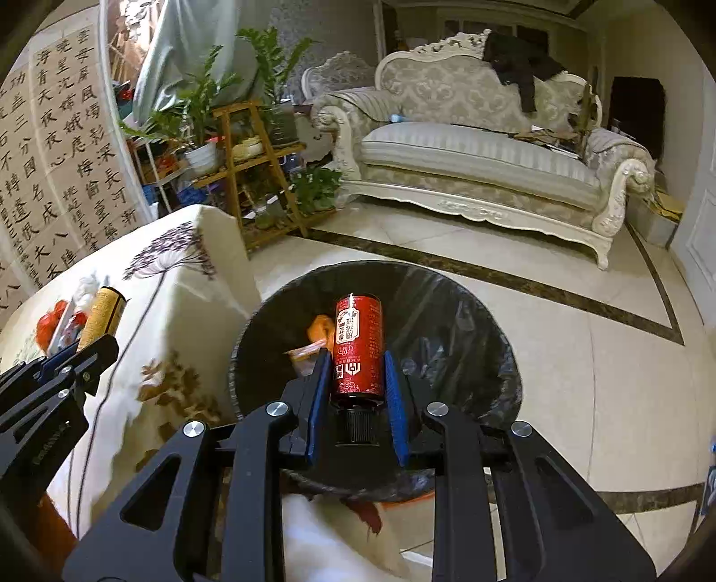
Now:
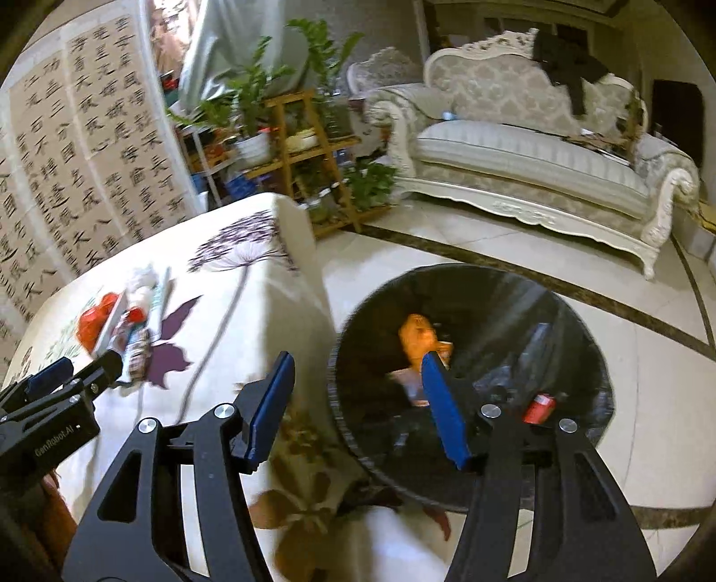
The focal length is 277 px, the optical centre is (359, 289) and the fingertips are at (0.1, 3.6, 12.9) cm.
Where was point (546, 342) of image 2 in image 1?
[456, 333]
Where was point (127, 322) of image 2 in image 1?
[74, 324]
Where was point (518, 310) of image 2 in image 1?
[426, 303]
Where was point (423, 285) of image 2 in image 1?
[327, 283]
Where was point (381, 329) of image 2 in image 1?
[287, 326]
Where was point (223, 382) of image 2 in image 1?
[135, 366]
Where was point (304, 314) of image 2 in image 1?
[216, 312]
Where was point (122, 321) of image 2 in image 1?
[69, 323]
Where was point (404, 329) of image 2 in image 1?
[312, 329]
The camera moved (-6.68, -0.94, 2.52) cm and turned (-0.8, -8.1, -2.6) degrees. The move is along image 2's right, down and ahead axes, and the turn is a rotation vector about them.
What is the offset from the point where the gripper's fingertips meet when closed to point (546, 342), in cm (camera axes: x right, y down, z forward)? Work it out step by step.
In image 1: (456, 333)
Lens distortion: too large to triangulate
Depth ≈ 25.6 cm
Right of the camera ≈ 21.1 cm
Down from the camera ≈ 6.0 cm
From the fingertips = (right, down, depth) - fingertips = (21.1, 6.0, 25.6) - (0.1, 3.6, 12.9) = (21.0, 2.4, 12.7) cm
Would closing now pinch that exact spot? no
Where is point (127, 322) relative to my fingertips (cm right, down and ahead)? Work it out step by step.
In image 1: (74, 324)
Lens distortion: too large to triangulate
Depth ≈ 19.7 cm
Right of the camera ≈ -22.5 cm
Down from the camera ≈ 3.2 cm
From the fingertips = (right, down, depth) - fingertips = (-22.5, 3.2, 19.7) - (0.1, 3.6, 12.9) = (-22.6, -0.4, 6.8) cm
Would closing now pinch that exact spot? no
